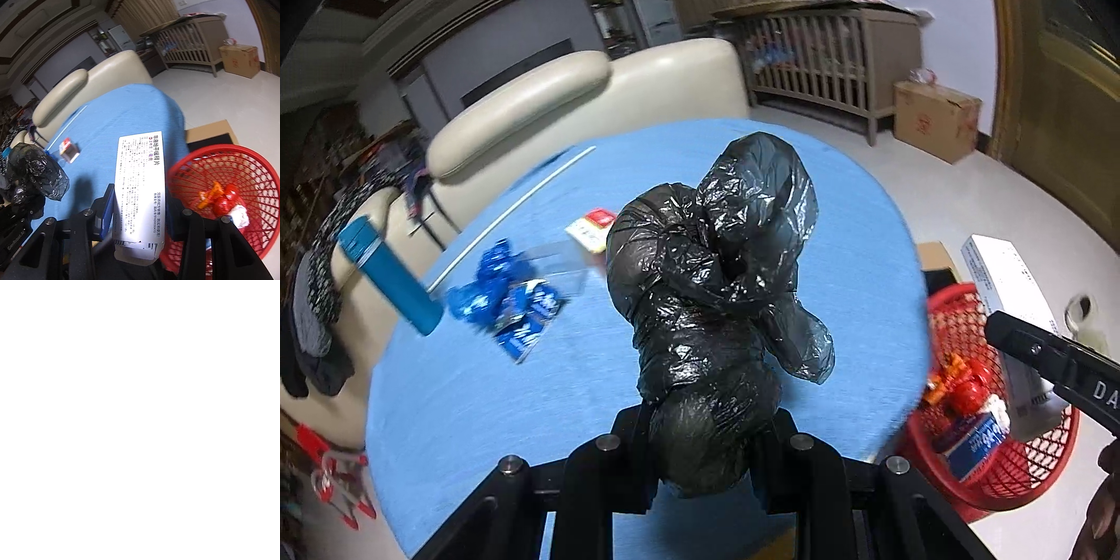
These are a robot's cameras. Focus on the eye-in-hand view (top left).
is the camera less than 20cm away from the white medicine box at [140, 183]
yes

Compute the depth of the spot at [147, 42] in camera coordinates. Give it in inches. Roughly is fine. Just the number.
109

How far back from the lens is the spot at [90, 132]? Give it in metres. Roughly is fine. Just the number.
0.44

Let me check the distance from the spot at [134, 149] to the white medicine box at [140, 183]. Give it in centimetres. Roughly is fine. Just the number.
3

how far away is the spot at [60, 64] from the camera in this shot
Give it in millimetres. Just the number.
3357

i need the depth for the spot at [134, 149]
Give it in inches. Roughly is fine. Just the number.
5

